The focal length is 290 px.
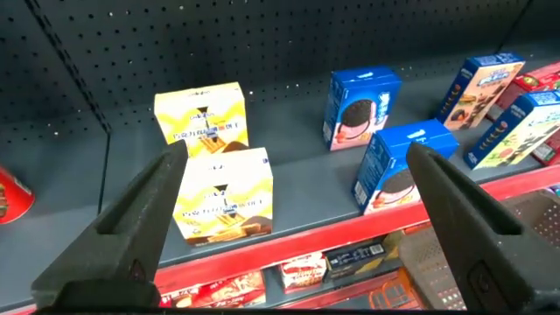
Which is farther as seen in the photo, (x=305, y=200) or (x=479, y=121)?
(x=479, y=121)

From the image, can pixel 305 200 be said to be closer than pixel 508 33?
Yes

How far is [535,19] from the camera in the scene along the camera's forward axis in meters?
0.704

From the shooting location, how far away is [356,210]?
0.463 metres

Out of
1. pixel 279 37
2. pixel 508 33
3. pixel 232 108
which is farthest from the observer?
pixel 508 33

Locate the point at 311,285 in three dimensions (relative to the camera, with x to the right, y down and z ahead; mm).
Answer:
(105, 377, 842)

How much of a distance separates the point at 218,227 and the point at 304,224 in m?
0.140

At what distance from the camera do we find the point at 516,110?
431 millimetres

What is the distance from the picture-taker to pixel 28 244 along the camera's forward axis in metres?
0.411

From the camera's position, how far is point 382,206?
449 millimetres

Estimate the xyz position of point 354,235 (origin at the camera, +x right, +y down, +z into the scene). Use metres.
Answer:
(0.129, 0.129, 0.470)

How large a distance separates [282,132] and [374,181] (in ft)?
0.807

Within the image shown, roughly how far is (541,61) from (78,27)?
1.096m

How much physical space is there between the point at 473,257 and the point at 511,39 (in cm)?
91.7

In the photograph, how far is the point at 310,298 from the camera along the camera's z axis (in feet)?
2.813

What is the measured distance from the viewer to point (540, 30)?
2.411 feet

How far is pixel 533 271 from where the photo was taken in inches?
2.56

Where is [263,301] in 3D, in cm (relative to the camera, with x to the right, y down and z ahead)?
(-3.5, 40.6, 80.6)

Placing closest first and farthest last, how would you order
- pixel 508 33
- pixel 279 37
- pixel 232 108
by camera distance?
pixel 232 108 < pixel 279 37 < pixel 508 33

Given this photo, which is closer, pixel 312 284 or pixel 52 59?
pixel 52 59

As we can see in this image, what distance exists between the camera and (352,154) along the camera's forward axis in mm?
554

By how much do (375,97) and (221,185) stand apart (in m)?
0.311

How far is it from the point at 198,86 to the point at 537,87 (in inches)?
25.99
